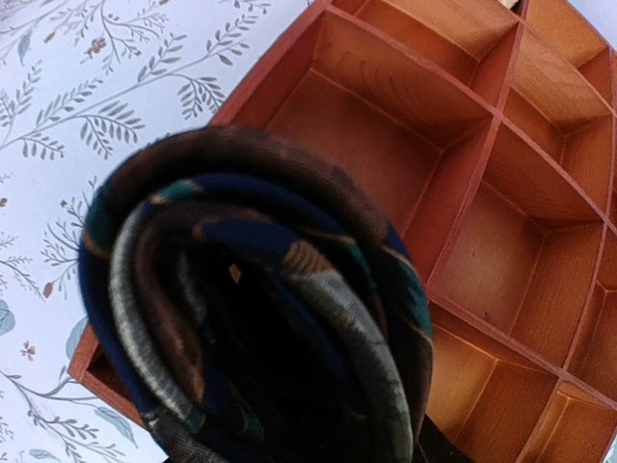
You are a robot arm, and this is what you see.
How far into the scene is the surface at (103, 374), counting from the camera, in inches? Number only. 3.4
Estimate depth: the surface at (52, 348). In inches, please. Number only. 4.9
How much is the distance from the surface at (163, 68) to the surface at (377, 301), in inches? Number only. 6.4
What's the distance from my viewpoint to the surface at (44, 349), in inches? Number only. 4.8
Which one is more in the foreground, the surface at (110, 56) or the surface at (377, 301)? surface at (377, 301)
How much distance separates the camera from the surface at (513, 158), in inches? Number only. 5.1
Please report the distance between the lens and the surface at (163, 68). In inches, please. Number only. 6.0
